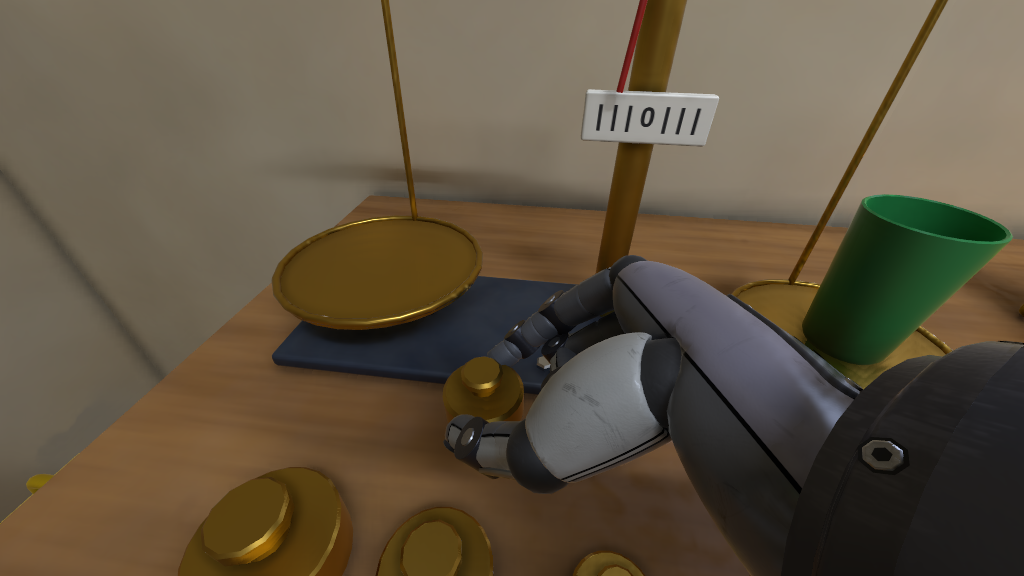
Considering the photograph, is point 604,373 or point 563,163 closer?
point 604,373

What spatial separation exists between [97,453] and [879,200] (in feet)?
1.841

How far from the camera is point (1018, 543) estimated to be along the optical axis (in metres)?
0.028

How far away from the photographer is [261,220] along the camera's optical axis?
673 mm

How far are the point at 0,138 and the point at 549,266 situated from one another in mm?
965

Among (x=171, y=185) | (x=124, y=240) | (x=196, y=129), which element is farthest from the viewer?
(x=124, y=240)

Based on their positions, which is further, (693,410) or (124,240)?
(124,240)

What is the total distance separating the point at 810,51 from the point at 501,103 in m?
0.370

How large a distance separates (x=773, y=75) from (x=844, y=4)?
0.083m

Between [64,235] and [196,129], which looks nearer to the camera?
[196,129]

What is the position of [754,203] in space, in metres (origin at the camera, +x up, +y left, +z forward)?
(0.123, -0.353, 0.547)

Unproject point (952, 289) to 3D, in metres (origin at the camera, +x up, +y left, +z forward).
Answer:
(-0.001, -0.275, 0.235)

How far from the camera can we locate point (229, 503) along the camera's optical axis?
0.569 feet

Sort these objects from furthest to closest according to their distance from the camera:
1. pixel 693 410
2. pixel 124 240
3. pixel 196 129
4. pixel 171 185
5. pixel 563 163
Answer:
pixel 124 240 > pixel 171 185 > pixel 196 129 > pixel 563 163 > pixel 693 410

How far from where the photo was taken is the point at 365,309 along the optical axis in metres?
0.266

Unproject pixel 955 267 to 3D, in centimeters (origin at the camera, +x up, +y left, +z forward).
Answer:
(1.2, -26.3, 22.3)

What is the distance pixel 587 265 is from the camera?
443 mm

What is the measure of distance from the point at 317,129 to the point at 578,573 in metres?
0.626

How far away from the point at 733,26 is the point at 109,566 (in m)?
0.688

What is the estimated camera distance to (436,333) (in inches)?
12.76

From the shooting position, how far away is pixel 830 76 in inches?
17.70

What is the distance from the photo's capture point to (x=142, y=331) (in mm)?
902

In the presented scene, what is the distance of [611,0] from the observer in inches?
17.08
